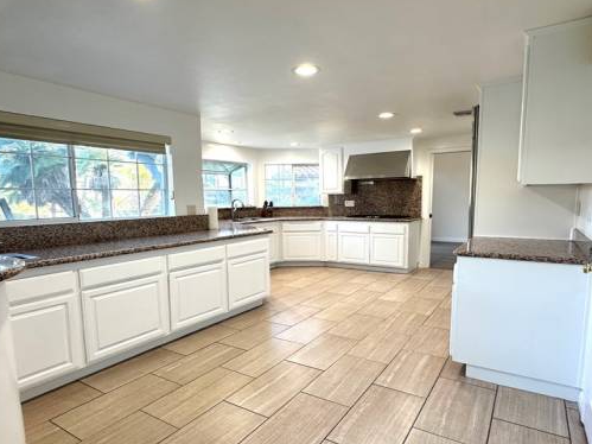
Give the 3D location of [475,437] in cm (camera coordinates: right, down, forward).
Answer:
(87, 106, 174)

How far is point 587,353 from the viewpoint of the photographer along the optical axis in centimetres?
183

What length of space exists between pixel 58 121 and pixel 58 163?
33 centimetres

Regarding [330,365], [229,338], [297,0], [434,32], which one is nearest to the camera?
[297,0]

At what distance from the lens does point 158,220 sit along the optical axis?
3335 millimetres

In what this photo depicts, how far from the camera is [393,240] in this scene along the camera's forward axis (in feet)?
17.5

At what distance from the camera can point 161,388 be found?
212 centimetres

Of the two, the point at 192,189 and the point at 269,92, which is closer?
the point at 269,92

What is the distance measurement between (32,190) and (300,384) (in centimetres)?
248

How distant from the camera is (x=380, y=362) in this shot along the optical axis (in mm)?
2514

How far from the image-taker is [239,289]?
341cm

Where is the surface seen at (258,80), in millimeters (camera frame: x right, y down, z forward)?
(-318, -1120, 2716)

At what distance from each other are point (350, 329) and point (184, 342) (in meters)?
1.47

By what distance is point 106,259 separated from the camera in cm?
228

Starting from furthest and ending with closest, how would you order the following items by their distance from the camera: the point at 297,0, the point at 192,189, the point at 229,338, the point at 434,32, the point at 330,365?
the point at 192,189, the point at 229,338, the point at 330,365, the point at 434,32, the point at 297,0

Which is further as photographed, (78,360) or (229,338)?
(229,338)

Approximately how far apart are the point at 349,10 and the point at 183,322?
250cm

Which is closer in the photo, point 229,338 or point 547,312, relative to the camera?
point 547,312

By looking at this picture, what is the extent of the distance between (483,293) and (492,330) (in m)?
0.24

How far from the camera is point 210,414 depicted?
187 cm

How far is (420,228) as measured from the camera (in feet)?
18.9

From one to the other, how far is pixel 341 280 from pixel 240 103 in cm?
285

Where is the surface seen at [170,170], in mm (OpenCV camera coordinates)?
(-1323, -535, 3477)
